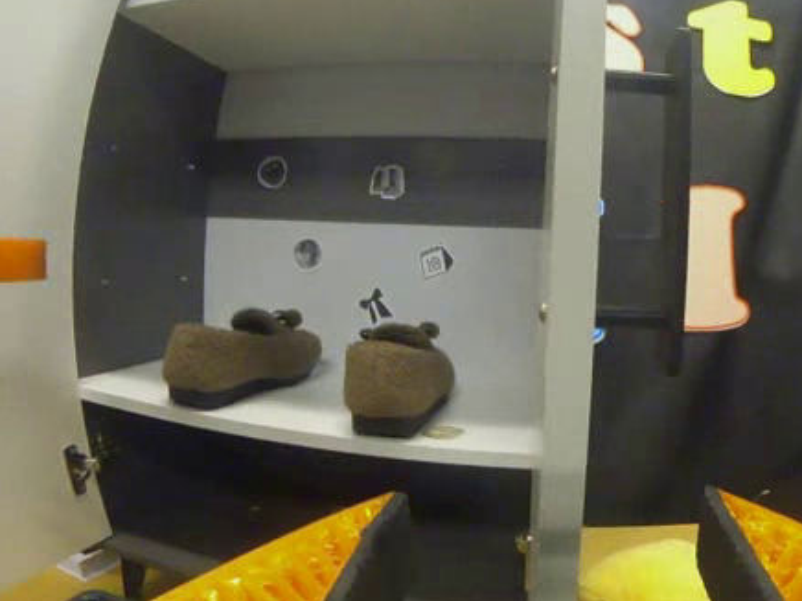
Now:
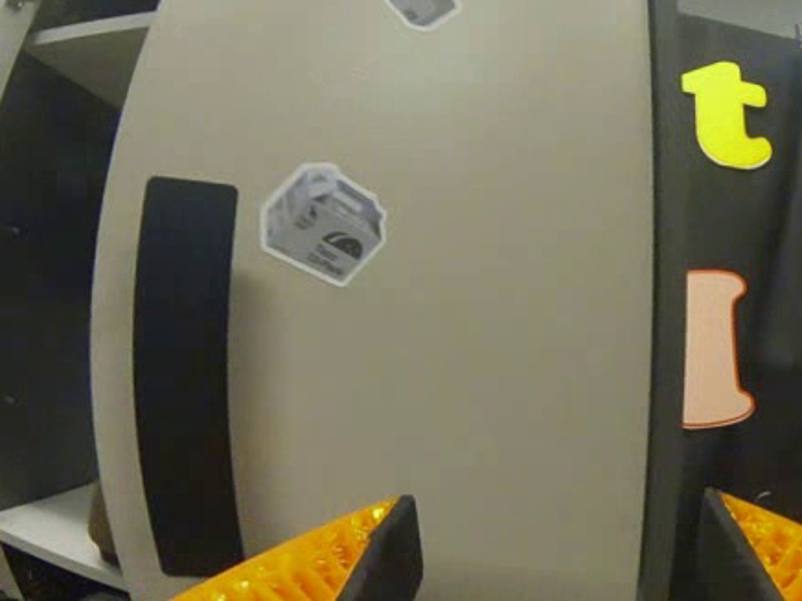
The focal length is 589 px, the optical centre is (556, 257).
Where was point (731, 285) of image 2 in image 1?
[731, 201]
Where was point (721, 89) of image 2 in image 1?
[729, 25]
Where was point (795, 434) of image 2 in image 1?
[789, 341]
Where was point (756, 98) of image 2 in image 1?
[762, 33]
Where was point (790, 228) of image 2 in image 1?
[792, 150]
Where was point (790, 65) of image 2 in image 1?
[798, 4]
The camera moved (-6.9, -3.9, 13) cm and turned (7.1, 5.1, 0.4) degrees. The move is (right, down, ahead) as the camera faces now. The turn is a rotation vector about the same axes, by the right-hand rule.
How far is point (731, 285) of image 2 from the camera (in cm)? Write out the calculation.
In image 1: (731, 201)
Lens distortion: too large to triangulate
Depth ≈ 102.3 cm
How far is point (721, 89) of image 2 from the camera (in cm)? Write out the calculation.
In image 1: (729, 25)
Lens distortion: too large to triangulate
Depth ≈ 114.6 cm
